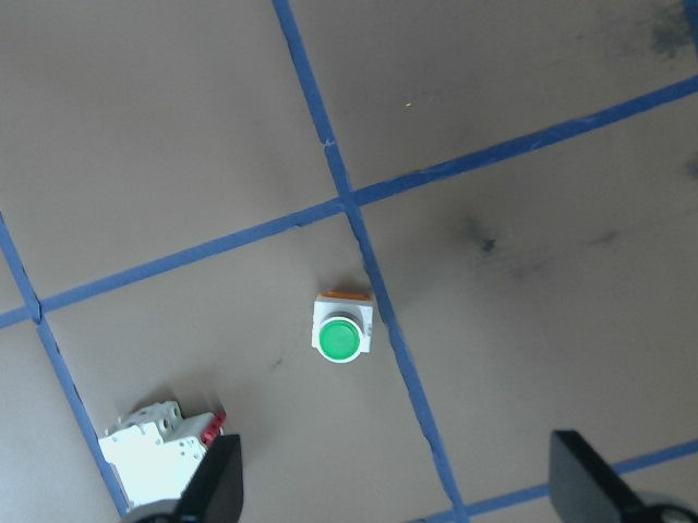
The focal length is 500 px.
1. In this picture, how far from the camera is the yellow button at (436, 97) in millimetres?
No yellow button in view.
2. Point to a button, then give the depth in millimetres.
(339, 338), 278 mm
